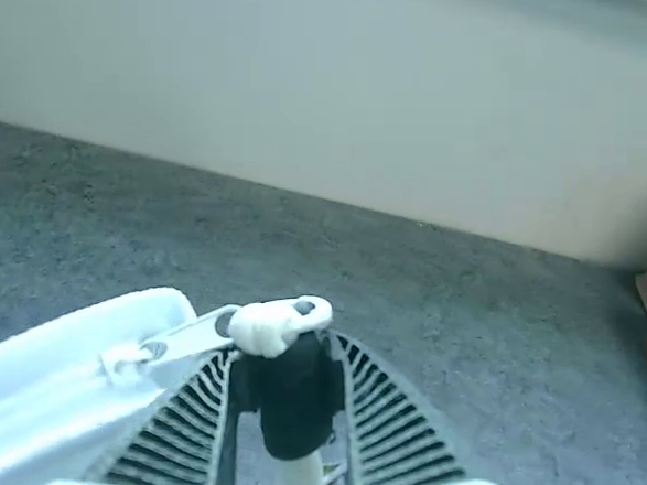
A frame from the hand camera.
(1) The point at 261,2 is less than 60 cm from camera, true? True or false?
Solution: True
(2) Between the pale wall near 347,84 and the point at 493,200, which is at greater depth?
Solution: point at 493,200
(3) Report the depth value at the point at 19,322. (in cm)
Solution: 31.6
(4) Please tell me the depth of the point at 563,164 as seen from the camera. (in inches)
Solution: 16.3
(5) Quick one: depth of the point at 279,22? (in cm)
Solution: 35.5
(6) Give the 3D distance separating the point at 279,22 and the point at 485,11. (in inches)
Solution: 5.6
